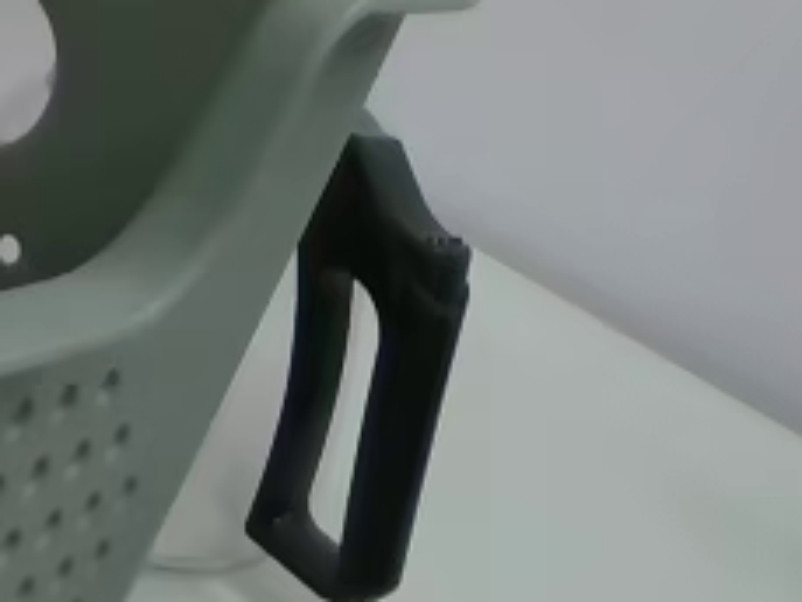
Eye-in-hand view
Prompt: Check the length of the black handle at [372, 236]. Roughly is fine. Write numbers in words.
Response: Ten centimetres.

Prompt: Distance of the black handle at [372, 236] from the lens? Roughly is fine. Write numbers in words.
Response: Forty-eight centimetres.

